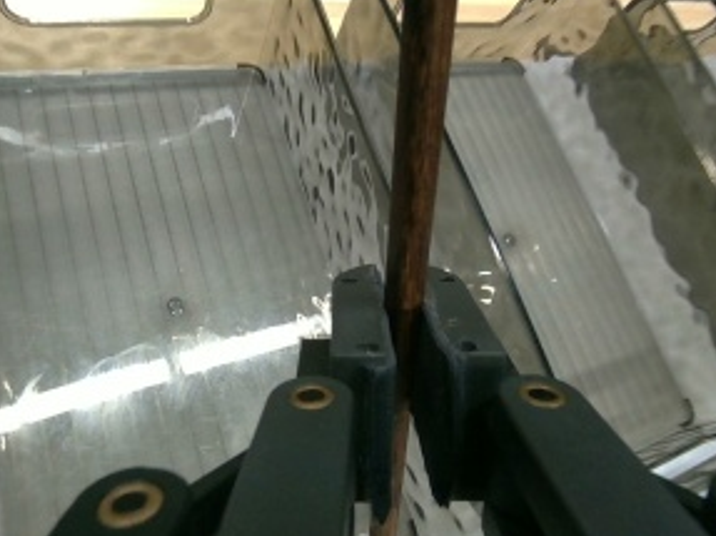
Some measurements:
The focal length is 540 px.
Work out how far the dark wooden stick at [415, 160] is from the camera's viewpoint.
The dark wooden stick at [415, 160] sits about 7.9 centimetres away.
Work out how far the dark wooden stick at [415, 160] is from pixel [417, 245].
The distance is about 1.4 centimetres.
How far does the camera sit from pixel [535, 305]?
It's about 29.9 centimetres away.
how far away is pixel [165, 445] from the camera in this shot
20.9 centimetres from the camera.
Depth ordering question: pixel [417, 245] in front of pixel [649, 297] relative to the camera?
yes
